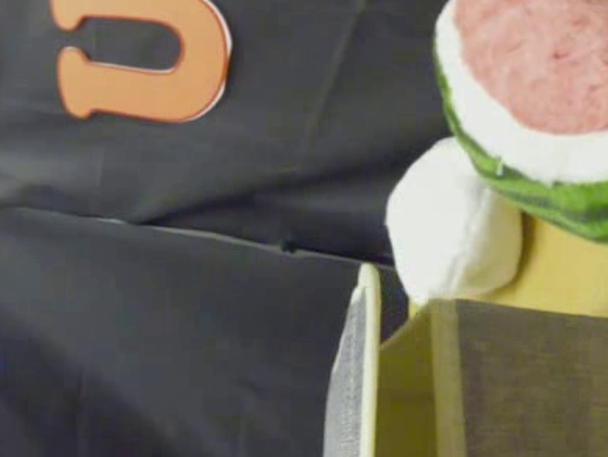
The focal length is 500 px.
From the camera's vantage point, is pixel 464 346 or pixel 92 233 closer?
pixel 464 346

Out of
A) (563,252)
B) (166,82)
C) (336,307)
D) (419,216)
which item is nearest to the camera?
(563,252)

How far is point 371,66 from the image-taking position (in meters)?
0.684

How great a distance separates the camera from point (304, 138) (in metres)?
0.844

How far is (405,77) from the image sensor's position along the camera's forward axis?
2.249ft

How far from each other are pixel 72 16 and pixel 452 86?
661 mm

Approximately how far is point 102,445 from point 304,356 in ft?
1.686

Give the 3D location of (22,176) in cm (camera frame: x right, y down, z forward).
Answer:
(-69.8, -17.7, 110.4)

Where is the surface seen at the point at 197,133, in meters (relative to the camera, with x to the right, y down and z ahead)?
(-0.194, -0.199, 0.888)

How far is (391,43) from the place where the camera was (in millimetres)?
640

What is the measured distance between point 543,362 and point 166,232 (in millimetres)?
1051

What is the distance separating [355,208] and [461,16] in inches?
25.83

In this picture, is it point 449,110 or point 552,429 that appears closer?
point 552,429

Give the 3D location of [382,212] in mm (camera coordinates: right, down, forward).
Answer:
(150, -38, 977)

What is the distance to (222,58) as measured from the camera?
28.66 inches

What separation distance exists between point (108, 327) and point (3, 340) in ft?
0.971

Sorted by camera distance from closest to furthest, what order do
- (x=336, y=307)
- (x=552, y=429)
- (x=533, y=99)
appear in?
(x=552, y=429) → (x=533, y=99) → (x=336, y=307)

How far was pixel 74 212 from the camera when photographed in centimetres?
117.8

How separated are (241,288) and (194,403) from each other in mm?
302

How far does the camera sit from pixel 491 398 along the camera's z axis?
174mm

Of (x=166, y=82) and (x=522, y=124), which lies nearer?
(x=522, y=124)

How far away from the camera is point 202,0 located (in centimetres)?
63.4

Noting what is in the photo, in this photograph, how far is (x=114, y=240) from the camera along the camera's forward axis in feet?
3.731
